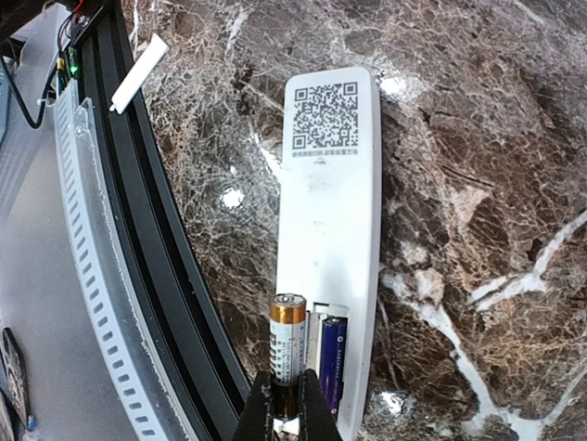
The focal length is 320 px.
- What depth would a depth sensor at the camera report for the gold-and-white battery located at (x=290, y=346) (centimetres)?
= 8.5
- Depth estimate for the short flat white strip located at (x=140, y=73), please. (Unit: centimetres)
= 19.4
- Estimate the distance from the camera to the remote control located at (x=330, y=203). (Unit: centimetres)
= 11.0
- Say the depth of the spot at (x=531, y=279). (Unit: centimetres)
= 9.6
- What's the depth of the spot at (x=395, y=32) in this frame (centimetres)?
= 12.2
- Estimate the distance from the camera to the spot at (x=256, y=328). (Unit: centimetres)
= 14.4
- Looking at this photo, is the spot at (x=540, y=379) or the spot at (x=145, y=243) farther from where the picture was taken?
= spot at (x=145, y=243)
